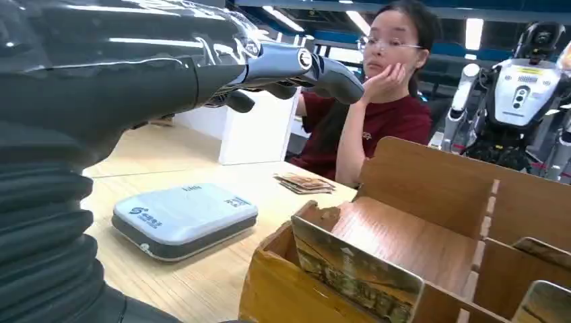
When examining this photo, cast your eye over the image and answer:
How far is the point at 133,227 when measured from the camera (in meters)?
0.234

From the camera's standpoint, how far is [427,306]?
13.4cm

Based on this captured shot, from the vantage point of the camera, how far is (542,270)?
0.483 feet

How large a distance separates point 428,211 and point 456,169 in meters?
0.040

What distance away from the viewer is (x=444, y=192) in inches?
8.99

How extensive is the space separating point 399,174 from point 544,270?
4.46 inches

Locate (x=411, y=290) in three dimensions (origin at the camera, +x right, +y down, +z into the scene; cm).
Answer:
(4.2, 4.2, 9.7)

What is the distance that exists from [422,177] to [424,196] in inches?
0.61

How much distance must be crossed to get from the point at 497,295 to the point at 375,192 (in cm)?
11.4

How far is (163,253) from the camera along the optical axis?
22.2 cm

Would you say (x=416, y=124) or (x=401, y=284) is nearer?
(x=401, y=284)

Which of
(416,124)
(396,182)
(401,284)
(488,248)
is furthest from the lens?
(416,124)

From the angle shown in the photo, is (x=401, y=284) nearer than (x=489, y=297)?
Yes

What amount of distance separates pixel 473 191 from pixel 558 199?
0.048m

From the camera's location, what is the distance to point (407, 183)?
9.53 inches

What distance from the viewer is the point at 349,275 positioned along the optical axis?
11.4 centimetres

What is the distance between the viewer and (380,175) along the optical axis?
0.252 metres

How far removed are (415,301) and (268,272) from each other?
0.073 metres

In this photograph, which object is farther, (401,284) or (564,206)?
(564,206)

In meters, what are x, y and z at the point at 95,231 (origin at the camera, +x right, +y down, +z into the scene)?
(-0.163, 0.058, 0.250)

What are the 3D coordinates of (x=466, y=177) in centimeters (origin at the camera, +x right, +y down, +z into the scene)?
(13.8, 1.1, 21.9)

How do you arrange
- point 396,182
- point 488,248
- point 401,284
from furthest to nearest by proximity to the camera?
point 396,182, point 488,248, point 401,284

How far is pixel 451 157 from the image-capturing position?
0.732 ft
